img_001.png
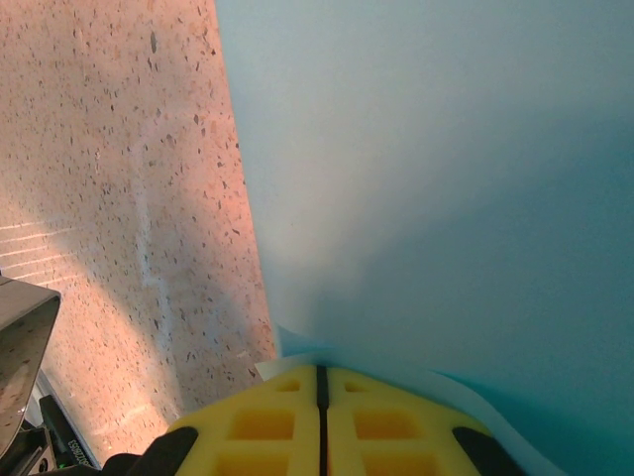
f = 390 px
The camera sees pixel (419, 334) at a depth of 73 mm.
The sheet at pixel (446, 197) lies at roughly 64 mm from the camera.
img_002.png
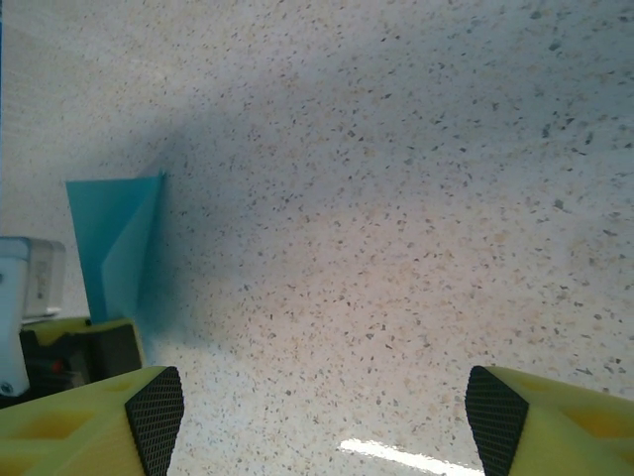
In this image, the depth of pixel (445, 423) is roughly 186 mm.
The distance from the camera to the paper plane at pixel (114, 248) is 289 mm.
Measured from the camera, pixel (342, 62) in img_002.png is 227 mm away.
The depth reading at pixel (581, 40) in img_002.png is 159 mm.
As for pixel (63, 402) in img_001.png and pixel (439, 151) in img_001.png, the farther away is pixel (63, 402) in img_001.png.
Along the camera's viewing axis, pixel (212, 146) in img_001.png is 105 mm out.
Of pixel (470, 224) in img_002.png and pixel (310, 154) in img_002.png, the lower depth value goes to pixel (470, 224) in img_002.png.
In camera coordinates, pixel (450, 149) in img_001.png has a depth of 62 mm.
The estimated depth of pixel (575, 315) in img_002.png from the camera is 157 mm.
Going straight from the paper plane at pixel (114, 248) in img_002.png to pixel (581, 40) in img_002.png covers 306 mm.
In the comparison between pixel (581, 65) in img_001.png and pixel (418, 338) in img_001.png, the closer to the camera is pixel (581, 65) in img_001.png.
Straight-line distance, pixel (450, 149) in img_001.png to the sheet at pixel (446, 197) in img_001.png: 8 mm.
